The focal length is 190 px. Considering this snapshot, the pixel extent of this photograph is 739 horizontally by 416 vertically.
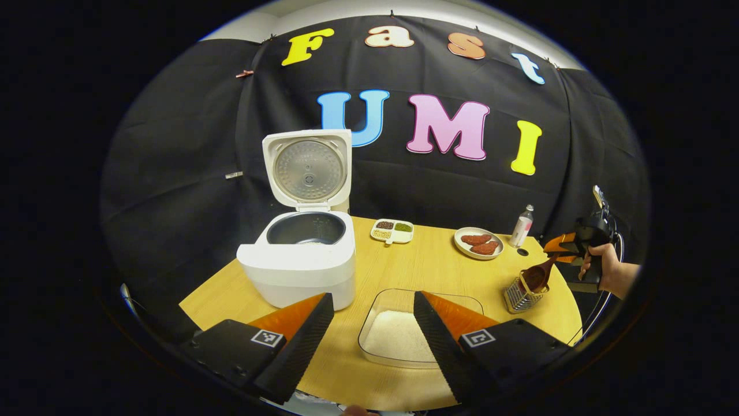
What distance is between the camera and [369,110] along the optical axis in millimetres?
699

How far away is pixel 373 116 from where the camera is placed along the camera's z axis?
2.326 feet

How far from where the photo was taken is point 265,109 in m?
0.725

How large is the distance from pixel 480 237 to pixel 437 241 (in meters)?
0.182

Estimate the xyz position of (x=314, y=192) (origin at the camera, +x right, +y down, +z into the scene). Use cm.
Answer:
(-15.3, -6.1, 49.7)

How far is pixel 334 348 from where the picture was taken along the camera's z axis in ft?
0.837

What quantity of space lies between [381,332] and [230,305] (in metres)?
0.371

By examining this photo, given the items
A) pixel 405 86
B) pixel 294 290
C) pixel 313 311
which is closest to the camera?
pixel 313 311

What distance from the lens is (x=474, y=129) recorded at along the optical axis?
2.080 feet

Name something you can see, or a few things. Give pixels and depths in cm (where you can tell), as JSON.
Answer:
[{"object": "rice dish", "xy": [398, 341], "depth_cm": 26.5}, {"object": "chopstick holder", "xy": [518, 296]}, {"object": "rice cooker", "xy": [300, 260], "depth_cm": 27.3}]

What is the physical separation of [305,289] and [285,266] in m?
0.063

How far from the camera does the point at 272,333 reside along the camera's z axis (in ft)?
0.228

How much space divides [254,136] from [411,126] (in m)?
0.816

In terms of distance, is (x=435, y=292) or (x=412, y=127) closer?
(x=435, y=292)

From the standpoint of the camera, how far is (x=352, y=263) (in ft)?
1.002

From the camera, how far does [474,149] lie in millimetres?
670

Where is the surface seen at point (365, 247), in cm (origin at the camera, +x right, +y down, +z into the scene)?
(-1.6, 13.8, 61.4)

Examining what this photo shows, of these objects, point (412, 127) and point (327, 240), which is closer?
point (327, 240)
